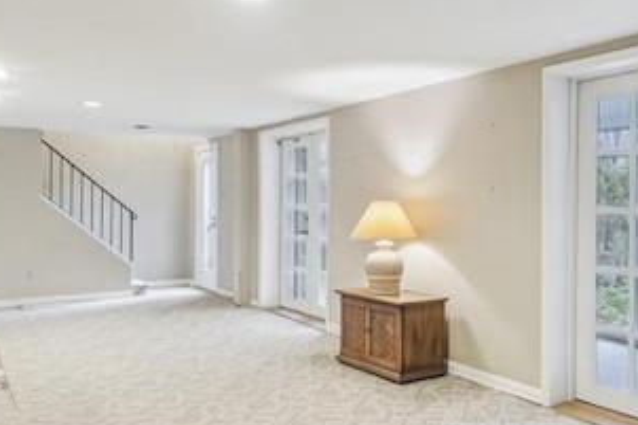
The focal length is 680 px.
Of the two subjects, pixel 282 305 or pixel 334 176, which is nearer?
pixel 334 176

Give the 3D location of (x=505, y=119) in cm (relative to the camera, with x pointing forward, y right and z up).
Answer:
(453, 129, 64)

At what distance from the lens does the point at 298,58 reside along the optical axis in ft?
14.3

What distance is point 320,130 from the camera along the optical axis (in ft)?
23.7

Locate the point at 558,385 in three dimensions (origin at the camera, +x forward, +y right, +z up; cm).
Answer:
(425, 155, -111)

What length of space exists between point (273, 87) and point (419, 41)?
1912 mm

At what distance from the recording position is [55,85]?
18.5 ft

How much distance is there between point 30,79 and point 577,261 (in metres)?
4.24

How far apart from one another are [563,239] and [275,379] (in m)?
2.28

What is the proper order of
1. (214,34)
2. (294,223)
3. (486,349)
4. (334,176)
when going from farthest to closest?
(294,223) > (334,176) > (486,349) > (214,34)

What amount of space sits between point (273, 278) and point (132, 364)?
2.88 meters

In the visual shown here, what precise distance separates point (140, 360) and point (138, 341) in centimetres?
77

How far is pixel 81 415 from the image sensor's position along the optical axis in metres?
4.31

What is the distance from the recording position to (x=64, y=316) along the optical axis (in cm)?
778

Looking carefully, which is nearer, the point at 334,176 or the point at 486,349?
the point at 486,349

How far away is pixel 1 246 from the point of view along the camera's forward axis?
338 inches

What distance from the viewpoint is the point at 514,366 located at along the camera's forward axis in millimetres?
4494

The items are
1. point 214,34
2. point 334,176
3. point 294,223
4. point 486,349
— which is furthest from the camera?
point 294,223

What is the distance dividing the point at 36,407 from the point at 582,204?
3729 millimetres

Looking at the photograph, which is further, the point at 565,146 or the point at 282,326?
the point at 282,326

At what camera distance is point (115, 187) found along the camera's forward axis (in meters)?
10.3

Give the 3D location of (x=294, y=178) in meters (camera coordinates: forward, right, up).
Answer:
(7.92, -0.26, 0.40)

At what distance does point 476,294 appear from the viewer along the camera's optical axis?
4851 mm
